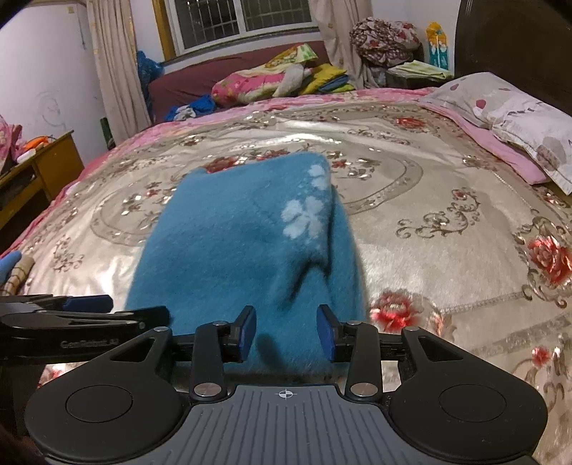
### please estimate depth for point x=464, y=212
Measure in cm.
Approximately 30.8 cm.

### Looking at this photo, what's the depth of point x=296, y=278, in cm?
Estimated at 20.0 cm.

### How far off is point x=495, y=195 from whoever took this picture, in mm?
Approximately 336 mm.

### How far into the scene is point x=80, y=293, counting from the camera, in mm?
303 mm, roughly.

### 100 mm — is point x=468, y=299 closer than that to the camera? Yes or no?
No.

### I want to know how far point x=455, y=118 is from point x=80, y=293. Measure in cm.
I get 98.3 cm.

